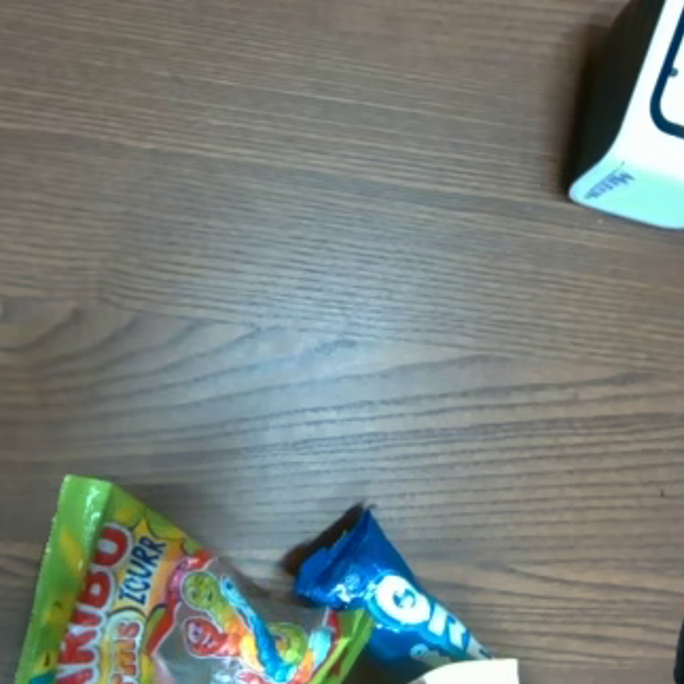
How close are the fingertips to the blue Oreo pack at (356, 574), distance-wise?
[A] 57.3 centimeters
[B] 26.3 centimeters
B
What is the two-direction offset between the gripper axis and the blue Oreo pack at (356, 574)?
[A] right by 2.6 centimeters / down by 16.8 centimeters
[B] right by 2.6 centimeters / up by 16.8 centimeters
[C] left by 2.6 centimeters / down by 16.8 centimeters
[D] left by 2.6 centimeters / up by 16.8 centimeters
A
